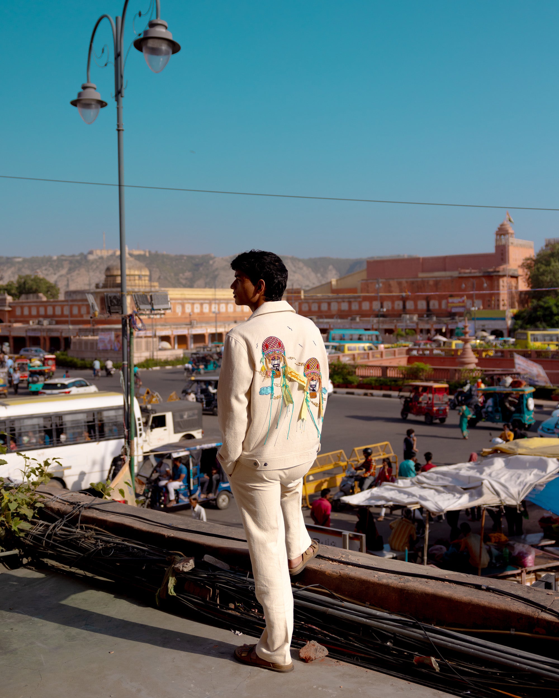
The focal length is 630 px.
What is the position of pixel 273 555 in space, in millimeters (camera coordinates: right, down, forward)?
(-24, 817, 2490)

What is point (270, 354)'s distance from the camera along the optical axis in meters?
2.43

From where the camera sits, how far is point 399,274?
7469 cm

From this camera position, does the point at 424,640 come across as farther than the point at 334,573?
No

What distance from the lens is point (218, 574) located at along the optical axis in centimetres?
304

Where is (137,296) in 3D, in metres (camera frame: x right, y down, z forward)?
(-1.97, -0.72, 8.73)

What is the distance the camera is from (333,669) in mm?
2561

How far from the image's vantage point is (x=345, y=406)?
24.6 meters

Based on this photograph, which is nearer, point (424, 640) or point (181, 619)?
point (424, 640)

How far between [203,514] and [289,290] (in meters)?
66.0

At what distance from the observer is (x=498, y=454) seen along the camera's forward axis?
824 cm

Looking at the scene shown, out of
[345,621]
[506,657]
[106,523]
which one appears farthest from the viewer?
[106,523]

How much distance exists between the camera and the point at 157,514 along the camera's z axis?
4.18 metres

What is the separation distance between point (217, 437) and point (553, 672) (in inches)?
395

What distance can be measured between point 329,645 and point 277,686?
1.36ft

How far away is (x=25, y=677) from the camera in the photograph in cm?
252

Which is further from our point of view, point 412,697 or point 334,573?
point 334,573

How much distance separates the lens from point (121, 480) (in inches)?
302

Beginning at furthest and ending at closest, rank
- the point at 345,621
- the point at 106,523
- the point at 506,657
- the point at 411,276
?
the point at 411,276 → the point at 106,523 → the point at 345,621 → the point at 506,657

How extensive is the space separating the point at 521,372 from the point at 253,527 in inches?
953

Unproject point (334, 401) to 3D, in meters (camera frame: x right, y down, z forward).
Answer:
(2.32, 2.20, 26.44)

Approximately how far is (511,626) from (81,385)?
2474 centimetres

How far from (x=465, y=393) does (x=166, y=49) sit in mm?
15761
